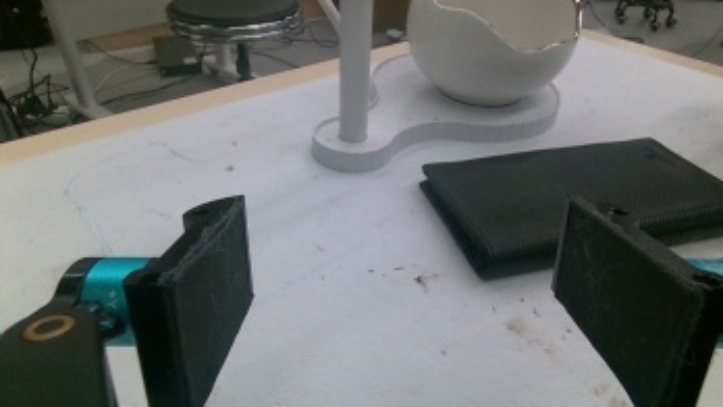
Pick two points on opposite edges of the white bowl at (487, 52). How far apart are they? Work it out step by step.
Real span ≈ 13.1 cm
Edges: (410, 38), (576, 38)
Span in pixels = 576 - 410 = 166 px
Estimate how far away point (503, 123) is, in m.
0.352
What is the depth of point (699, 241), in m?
0.270
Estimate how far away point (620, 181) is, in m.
0.288
